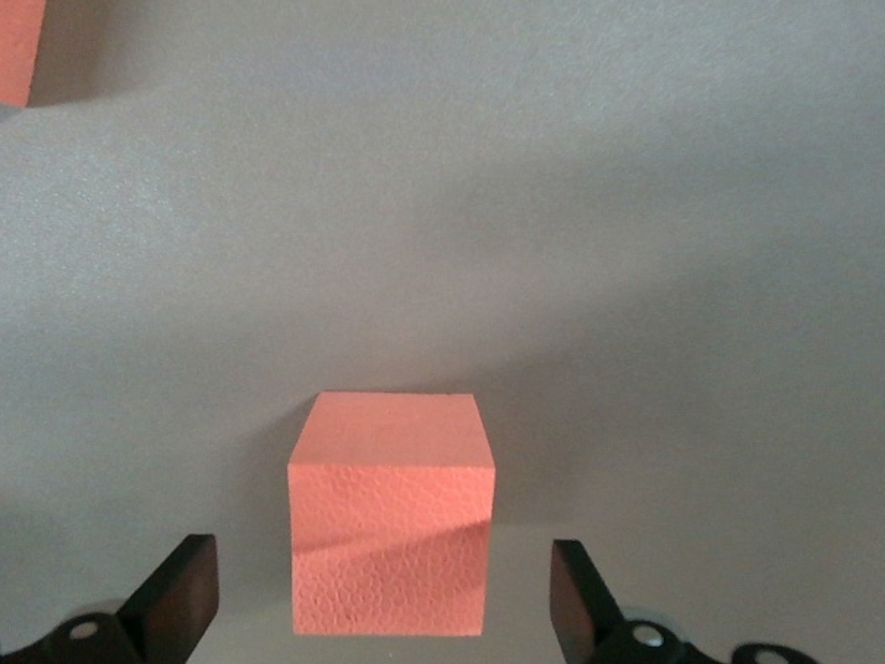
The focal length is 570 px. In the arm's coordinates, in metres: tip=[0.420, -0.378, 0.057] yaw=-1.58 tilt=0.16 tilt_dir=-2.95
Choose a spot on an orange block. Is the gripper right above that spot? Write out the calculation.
Orange block: pixel (391, 471)
Where the gripper would land: (385, 557)
Error right in the picture ≈ 0.003 m
Error up in the picture ≈ 0.028 m
Picture right, in the arm's axes = (cos(yaw), sin(yaw)) = (cos(-1.58), sin(-1.58)) = (-0.009, -1.000)
Picture up, in the arm's axes = (-sin(yaw), cos(yaw)) = (1.000, -0.009)
Move = error right × picture right + error up × picture up = 0.003 × (-0.009, -1.000) + 0.028 × (1.000, -0.009) = (0.028, -0.003) m
Target = tip + move = (0.420, -0.378) + (0.028, -0.003) = (0.448, -0.381) m
Distance to move = √(0.028² + (-0.003)²) = 0.028 m
Lined up (within 0.02 m)? 0.028 ≥ 0.02, so no
